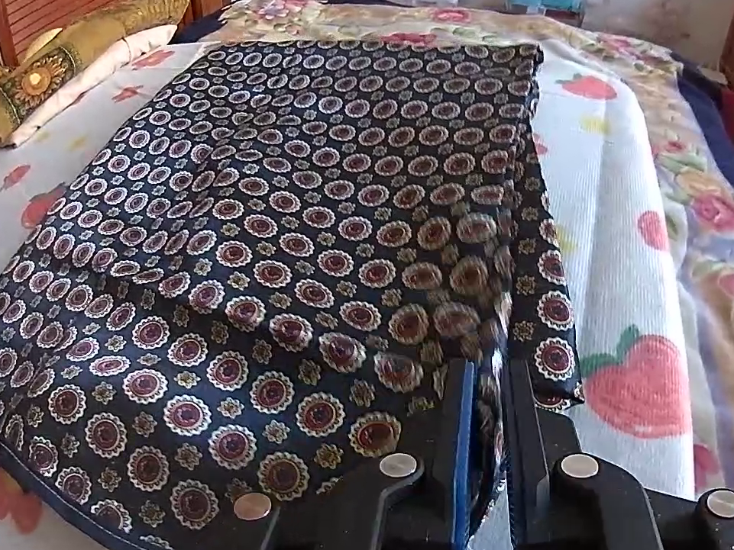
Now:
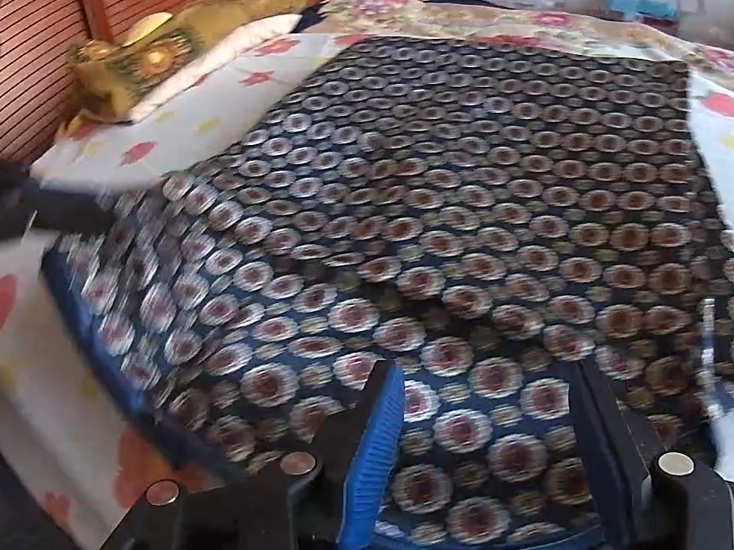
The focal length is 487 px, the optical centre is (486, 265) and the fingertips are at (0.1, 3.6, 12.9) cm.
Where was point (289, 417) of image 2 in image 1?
[83, 434]
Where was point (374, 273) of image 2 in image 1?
[170, 288]
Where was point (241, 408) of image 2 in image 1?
[47, 427]
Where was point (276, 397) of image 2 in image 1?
[72, 415]
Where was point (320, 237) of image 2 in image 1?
[137, 253]
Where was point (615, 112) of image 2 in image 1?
[446, 102]
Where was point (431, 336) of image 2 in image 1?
[217, 351]
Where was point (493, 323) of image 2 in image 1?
[271, 334]
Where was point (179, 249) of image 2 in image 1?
[30, 278]
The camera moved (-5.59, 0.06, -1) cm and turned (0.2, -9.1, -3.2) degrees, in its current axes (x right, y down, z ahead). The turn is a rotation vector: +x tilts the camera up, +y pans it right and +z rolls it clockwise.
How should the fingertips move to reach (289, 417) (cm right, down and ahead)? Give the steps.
Match in image 1: (83, 434)
Lens distortion: too large to triangulate
Estimated depth: about 15.9 cm
Right of the camera: about -7.1 cm
Down from the camera: about 5.5 cm
From the fingertips = (right, down, depth) - fingertips = (-7.1, 5.5, 15.9) - (0.1, 3.6, 12.9) = (-7.2, 1.9, 3.0) cm
If I closed now, would that point be between the fingertips? no
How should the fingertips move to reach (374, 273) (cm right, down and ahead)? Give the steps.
Match in image 1: (170, 288)
Lens distortion: too large to triangulate
Estimated depth: about 21.7 cm
Right of the camera = (x - centre x) * depth / focal length = (374 - 486) * 21.7 / 487 = -5.0 cm
Down from the camera = (y - centre y) * depth / focal length = (273 - 265) * 21.7 / 487 = 0.4 cm
From the fingertips = (right, down, depth) - fingertips = (-5.0, 0.4, 21.7) - (0.1, 3.6, 12.9) = (-5.1, -3.2, 8.8) cm
If I closed now, would that point be between the fingertips? no
